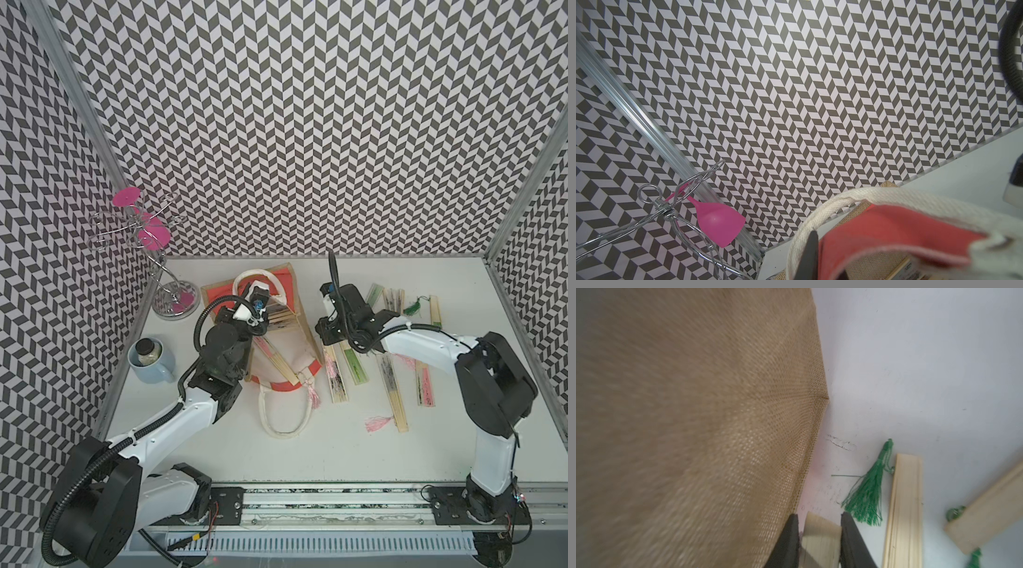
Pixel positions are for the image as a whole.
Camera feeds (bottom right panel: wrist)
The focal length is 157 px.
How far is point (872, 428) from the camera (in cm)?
19.4
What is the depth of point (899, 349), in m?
0.213
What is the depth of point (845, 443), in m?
0.197
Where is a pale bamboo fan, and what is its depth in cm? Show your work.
Location: (820, 535)
Endpoints: (801, 539), (840, 543)
Size in pixels = sqrt((840 - 801)^2 + (543 - 539)^2) = 39 px
Real size ≈ 1.7 cm
Distance = focal length * real size / size in pixels = 157 * 1.7 / 39 = 6.8 cm
